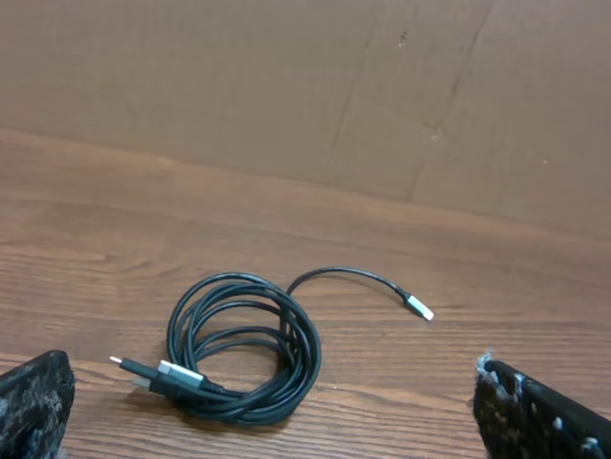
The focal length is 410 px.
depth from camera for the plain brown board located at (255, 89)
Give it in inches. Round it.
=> around 21 inches
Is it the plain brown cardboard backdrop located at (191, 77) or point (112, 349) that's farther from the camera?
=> the plain brown cardboard backdrop located at (191, 77)
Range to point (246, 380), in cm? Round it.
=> around 29 centimetres
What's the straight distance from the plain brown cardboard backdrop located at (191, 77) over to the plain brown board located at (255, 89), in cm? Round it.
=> around 8 centimetres
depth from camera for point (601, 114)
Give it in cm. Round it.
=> around 64 centimetres
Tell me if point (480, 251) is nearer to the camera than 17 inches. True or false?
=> false
